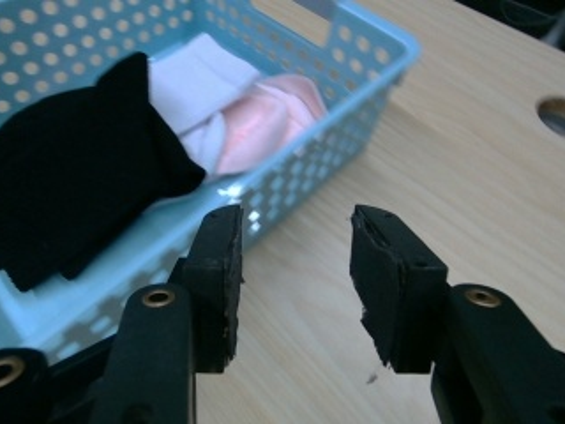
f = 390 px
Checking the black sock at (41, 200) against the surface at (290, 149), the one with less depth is the surface at (290, 149).
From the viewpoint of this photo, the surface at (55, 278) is 8.6 inches away.
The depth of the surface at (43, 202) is 8.9 inches.
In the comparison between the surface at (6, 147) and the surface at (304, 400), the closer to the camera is the surface at (304, 400).
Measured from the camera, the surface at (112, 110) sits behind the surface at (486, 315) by 6.6 inches.
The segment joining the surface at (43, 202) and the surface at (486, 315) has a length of 9.5 inches.
